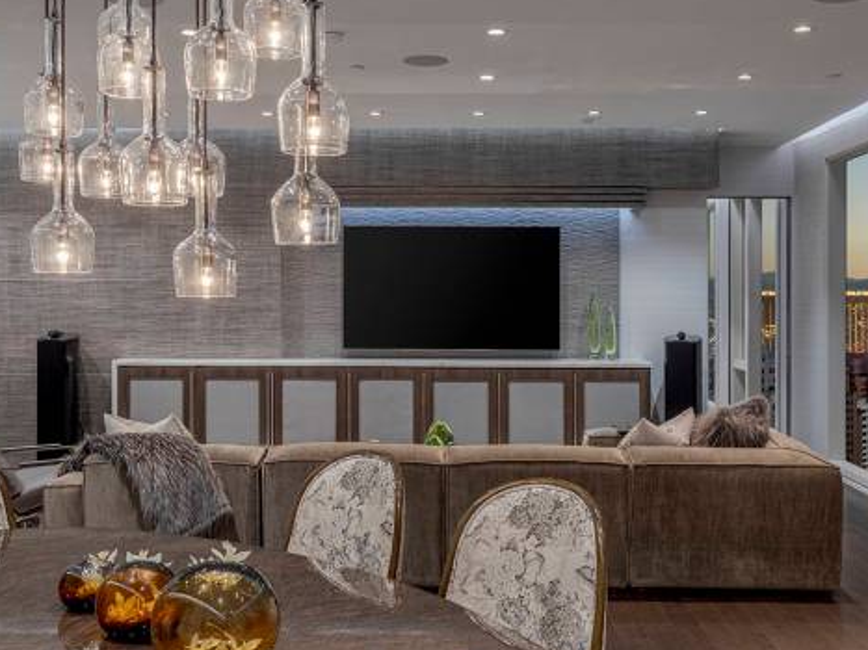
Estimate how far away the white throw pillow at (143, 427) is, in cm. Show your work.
Opposite edges: (103, 421), (185, 426)
True span ≈ 34.4 cm
Span in pixels = √((185 − 103)² + (426 − 421)²) = 82 px
Focal length ≈ 960 px
Depth = focal length × true span / span in pixels = 960 × 34.4 / 82 = 402.7 cm
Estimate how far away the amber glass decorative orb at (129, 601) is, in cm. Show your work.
Opposite edges: (149, 558), (119, 642)
True span ≈ 15.8 cm
Span in pixels = √((149 − 119)² + (642 − 558)²) = 89 px
Depth = focal length × true span / span in pixels = 960 × 15.8 / 89 = 170.4 cm
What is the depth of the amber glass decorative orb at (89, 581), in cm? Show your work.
Opposite edges: (104, 549), (75, 614)
True span ≈ 13.5 cm
Span in pixels = √((104 − 75)² + (614 − 549)²) = 71 px
Depth = focal length × true span / span in pixels = 960 × 13.5 / 71 = 182.5 cm
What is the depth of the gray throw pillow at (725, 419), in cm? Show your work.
Opposite edges: (692, 429), (771, 429)
True span ≈ 36.1 cm
Span in pixels = 771 − 692 = 79 px
Depth = focal length × true span / span in pixels = 960 × 36.1 / 79 = 438.7 cm
